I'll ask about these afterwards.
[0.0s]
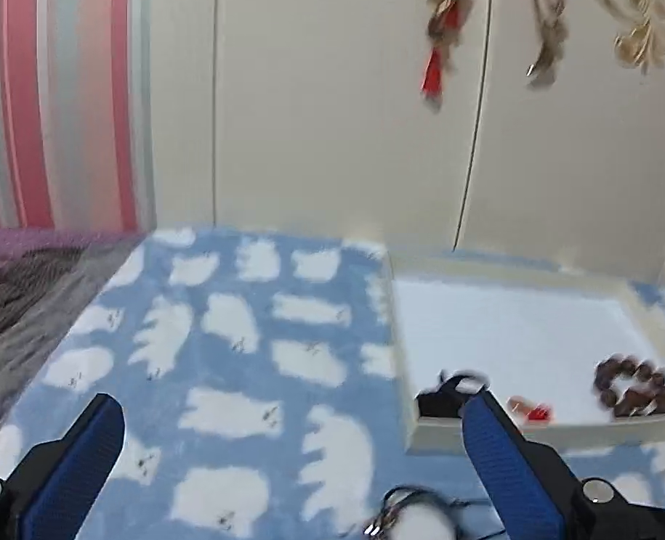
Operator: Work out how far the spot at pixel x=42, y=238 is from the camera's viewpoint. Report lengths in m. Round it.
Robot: 1.08m.
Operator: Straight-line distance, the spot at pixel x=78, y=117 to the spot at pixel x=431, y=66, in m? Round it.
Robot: 1.01m.
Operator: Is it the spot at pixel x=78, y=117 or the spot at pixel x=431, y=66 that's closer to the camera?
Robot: The spot at pixel x=431, y=66.
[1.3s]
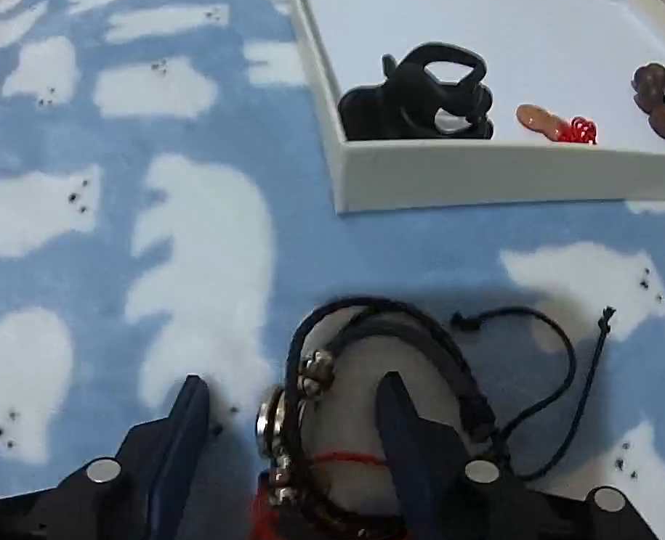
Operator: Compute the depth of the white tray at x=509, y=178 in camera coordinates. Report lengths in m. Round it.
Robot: 0.15m.
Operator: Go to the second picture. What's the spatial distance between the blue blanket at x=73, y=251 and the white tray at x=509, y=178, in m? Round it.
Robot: 0.16m.
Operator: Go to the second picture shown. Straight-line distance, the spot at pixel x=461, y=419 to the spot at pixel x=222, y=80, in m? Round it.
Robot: 0.17m.
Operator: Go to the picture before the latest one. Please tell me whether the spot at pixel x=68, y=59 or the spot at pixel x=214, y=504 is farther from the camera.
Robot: The spot at pixel x=68, y=59.
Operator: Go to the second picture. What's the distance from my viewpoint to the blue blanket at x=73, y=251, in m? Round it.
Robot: 0.14m.
